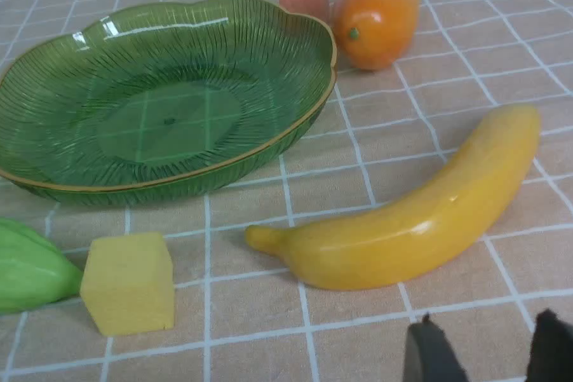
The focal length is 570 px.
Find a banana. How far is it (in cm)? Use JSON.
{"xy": [414, 228], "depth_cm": 26.3}
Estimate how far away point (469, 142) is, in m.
0.306
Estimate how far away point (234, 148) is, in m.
0.384
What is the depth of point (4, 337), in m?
0.292
